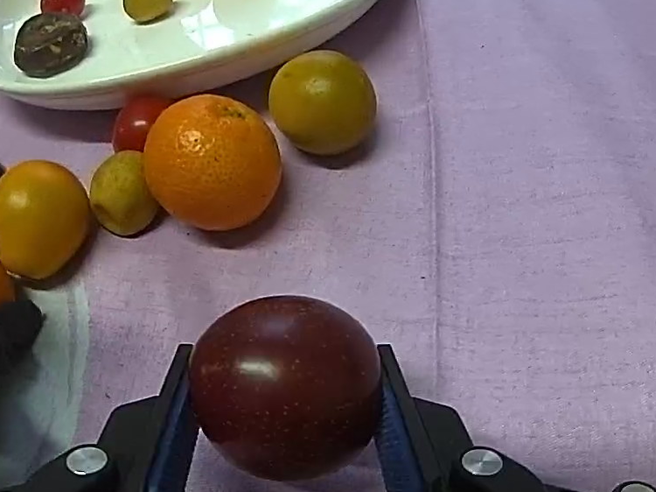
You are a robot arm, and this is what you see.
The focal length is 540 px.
### Would you mind estimating how wide the orange at column 212, row 166 is? Reply in plain English.
It's about 4.5 cm across.

### Determine whether the small red tomato at column 140, row 110 or the orange at column 212, row 166 is closer to the camera. Reply in plain English.
The orange is closer to the camera.

### How long would a straight line from the yellow fruit at column 319, row 94 to the small red tomato at column 140, row 110 be? Reply in plain English.
My estimate is 6.9 cm.

